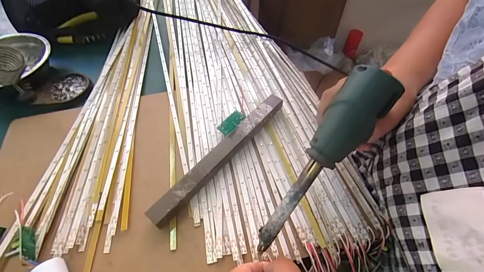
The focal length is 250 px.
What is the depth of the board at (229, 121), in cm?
32.3
